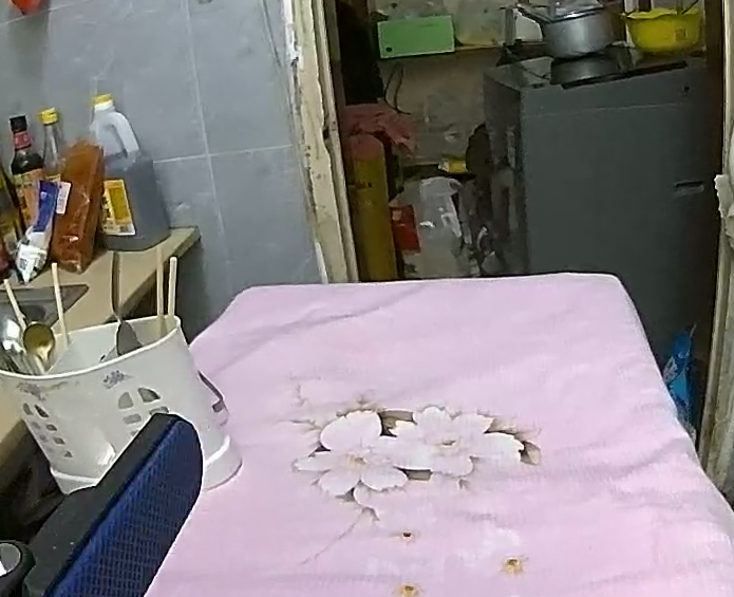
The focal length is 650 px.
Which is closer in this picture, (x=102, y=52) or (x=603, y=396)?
(x=603, y=396)

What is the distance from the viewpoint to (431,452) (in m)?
0.488

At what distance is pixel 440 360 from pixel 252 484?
0.709 ft

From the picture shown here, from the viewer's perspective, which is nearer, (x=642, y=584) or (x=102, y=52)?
(x=642, y=584)

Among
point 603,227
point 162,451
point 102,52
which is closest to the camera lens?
point 162,451

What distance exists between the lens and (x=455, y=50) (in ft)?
6.477

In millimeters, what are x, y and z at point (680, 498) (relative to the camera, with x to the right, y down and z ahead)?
(205, 140, 387)

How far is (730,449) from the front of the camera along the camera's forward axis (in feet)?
3.783

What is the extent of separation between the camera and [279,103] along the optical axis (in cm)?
96.6

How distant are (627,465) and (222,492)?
30.3 cm

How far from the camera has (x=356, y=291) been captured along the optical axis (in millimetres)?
762

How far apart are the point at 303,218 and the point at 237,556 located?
700mm

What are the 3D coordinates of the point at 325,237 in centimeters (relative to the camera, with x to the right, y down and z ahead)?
(-6.8, -9.9, 106.1)

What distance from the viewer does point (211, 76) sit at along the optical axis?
3.137ft

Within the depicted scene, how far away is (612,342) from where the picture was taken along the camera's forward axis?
58.6cm

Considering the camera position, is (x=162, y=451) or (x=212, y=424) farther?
(x=212, y=424)

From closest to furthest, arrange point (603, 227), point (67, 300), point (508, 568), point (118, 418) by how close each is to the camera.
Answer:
point (508, 568) → point (118, 418) → point (67, 300) → point (603, 227)

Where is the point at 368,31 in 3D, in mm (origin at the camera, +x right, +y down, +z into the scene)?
(-13, -840, 1937)

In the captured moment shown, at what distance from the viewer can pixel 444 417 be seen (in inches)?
20.70

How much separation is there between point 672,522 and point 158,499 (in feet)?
1.214

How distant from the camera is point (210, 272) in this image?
1.100 metres

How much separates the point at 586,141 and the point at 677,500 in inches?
40.63

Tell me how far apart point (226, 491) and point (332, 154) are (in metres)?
0.662
